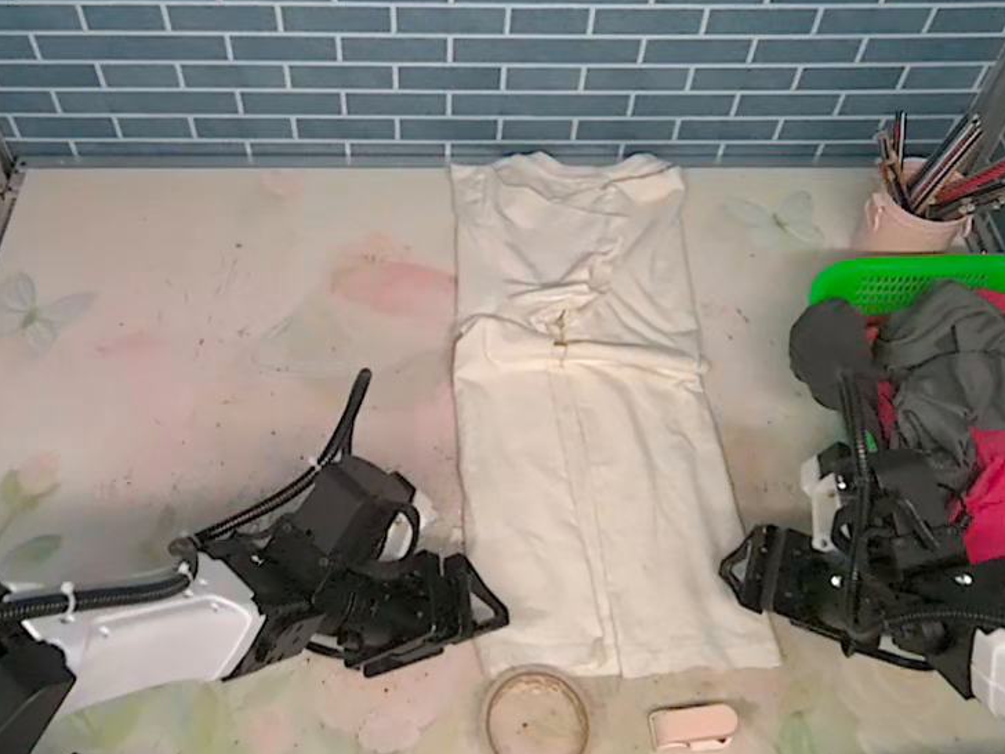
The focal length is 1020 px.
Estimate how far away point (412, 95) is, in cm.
119.3
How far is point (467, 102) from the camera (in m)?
1.20
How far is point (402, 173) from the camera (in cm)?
123.8
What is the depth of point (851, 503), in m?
0.71
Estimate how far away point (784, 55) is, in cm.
115.4
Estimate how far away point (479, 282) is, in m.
1.11
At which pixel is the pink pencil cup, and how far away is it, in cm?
(886, 225), 106.2 cm
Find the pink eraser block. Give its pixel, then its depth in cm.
(710, 727), 80.7 cm
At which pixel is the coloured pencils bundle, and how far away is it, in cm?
(944, 180), 107.7 cm
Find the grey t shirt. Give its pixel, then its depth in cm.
(969, 362), 90.9 cm
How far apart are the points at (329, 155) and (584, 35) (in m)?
0.35
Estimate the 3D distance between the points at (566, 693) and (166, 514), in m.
0.40
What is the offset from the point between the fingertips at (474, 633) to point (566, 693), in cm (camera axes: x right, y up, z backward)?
7.5, -4.4, 1.5
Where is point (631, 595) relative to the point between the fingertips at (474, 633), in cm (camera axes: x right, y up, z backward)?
14.0, 1.5, -4.8
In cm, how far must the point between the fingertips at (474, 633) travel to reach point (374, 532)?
19.2
